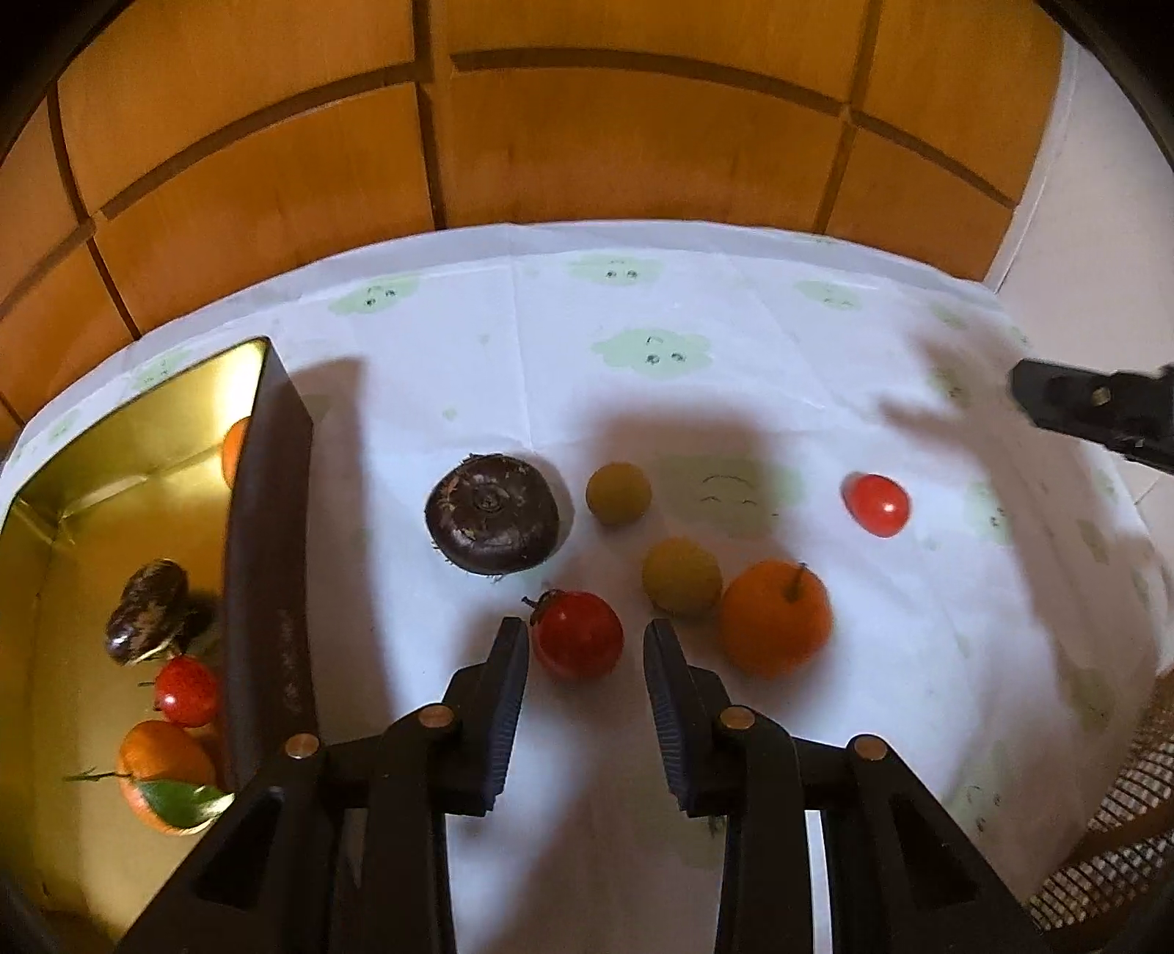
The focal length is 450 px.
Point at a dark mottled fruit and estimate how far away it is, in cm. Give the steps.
Location: (491, 514)
Opposite edges: (427, 526), (555, 503)
Span in the image = sqrt((555 - 427)^2 + (526 - 503)^2) = 130 px
Physical span: about 4.5 cm
Depth = focal length * physical span / span in the image = 450 * 4.5 / 130 = 15.6 cm
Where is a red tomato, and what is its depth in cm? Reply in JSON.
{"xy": [878, 501], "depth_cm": 16.8}
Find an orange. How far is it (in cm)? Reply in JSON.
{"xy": [776, 610], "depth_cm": 12.5}
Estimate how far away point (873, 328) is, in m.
0.282
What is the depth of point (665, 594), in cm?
14.7
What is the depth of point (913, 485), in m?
0.197
